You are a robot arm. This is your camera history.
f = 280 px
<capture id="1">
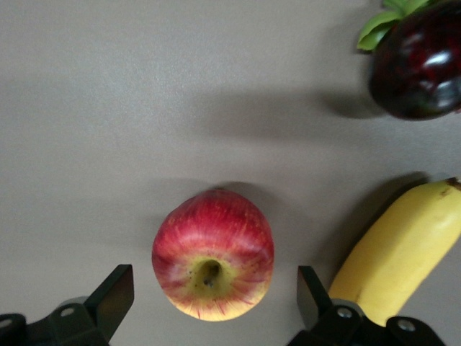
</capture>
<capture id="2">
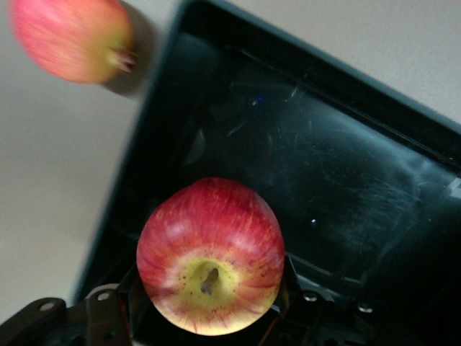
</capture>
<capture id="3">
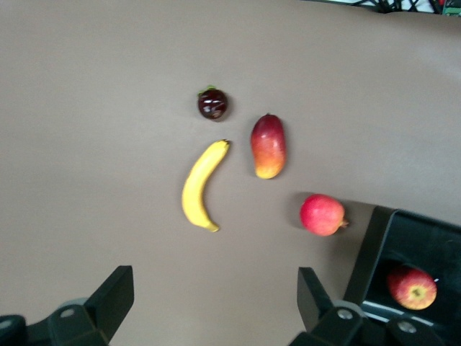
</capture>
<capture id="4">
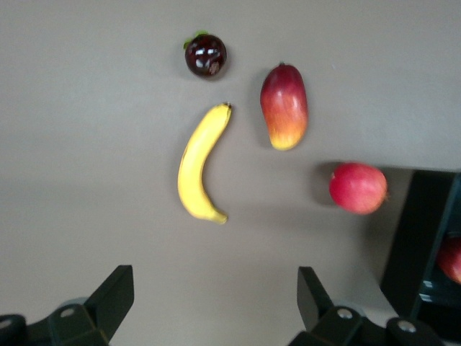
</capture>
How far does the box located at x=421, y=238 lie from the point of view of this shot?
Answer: Around 39.9 cm.
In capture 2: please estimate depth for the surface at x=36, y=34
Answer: Maybe 18.5 cm.
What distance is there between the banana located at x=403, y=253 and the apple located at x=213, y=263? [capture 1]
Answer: I'd say 11.3 cm.
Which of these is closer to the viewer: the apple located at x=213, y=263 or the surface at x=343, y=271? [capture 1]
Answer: The apple located at x=213, y=263 is the nearer one.
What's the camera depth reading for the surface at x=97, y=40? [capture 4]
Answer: Close to 43.7 cm.
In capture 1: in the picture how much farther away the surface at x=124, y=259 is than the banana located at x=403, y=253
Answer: Just about 5.5 cm.
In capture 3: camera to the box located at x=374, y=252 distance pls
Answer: 47.4 cm, roughly.
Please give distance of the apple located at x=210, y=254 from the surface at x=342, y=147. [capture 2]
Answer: About 17.5 cm apart.
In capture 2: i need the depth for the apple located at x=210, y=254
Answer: The apple located at x=210, y=254 sits about 11.9 cm away.
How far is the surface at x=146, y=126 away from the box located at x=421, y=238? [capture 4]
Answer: About 45.1 cm, straight-line.
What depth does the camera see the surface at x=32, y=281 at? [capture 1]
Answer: Looks like 23.2 cm.
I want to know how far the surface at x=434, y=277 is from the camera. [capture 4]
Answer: Its depth is about 47.7 cm.
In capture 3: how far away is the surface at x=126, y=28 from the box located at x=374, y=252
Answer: roughly 66.3 cm
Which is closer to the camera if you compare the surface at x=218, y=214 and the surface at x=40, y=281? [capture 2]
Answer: Looks like the surface at x=218, y=214.
